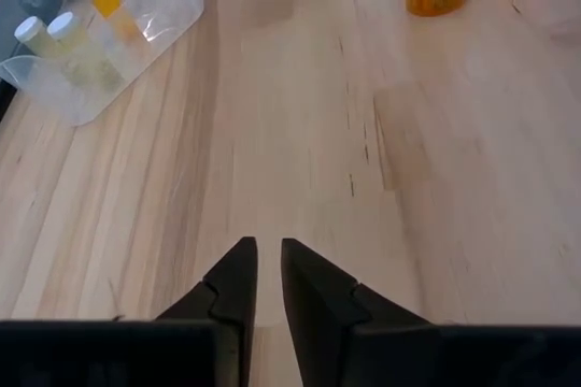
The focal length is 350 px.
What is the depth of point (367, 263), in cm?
17.1
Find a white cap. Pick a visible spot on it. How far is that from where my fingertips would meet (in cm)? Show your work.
Where the fingertips would meet: at (274, 258), depth ≈ 11.0 cm
White cap: at (30, 26), depth ≈ 31.5 cm
Forward = object depth - fingertip depth = 31.5 - 11.0 = 20.5 cm
Right of the fingertips ≈ -20.3 cm
Down from the fingertips ≈ -17.5 cm
Total distance = √(forward² + right² + down²) = √(20.5² + (-20.3)² + (-17.5)²) = 33.7 cm
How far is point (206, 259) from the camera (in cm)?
20.7
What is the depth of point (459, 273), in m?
0.154
